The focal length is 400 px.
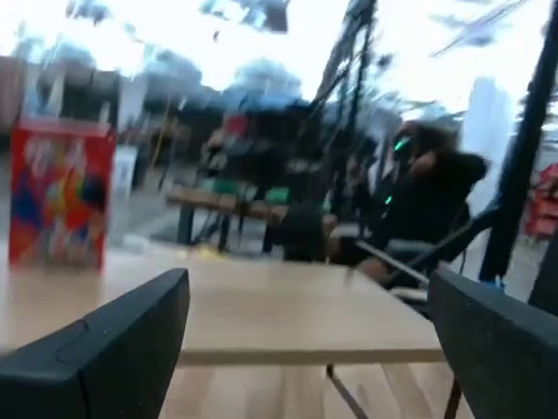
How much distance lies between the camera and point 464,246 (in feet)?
2.430

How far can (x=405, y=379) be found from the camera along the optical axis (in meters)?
0.538

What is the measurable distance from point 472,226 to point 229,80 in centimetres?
333.7

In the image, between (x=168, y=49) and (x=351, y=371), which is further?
(x=168, y=49)

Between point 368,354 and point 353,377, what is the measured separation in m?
0.265

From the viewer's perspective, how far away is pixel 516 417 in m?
0.074

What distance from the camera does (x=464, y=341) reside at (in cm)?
8.9

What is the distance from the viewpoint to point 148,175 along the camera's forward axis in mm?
3847

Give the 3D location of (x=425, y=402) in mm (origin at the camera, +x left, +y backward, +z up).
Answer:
(-182, -492, -239)

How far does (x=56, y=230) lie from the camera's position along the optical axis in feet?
1.077

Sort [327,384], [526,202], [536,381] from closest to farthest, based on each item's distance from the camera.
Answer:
[536,381] → [327,384] → [526,202]

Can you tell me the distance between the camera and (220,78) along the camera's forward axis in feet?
12.228

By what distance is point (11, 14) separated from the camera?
3402 mm

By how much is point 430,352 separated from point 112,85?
155.22 inches

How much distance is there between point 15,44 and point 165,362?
4.329 m

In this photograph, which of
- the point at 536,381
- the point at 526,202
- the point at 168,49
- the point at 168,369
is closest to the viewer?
the point at 536,381

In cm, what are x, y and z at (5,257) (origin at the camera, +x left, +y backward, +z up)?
(23.8, -34.6, -4.2)

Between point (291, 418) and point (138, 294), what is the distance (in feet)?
1.317

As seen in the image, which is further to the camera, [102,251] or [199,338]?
[102,251]

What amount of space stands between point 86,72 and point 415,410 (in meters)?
3.967

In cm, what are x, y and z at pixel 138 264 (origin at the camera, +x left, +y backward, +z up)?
(13.6, -38.7, -5.3)

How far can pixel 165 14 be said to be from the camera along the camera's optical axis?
11.821 feet

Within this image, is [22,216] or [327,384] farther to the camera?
[327,384]
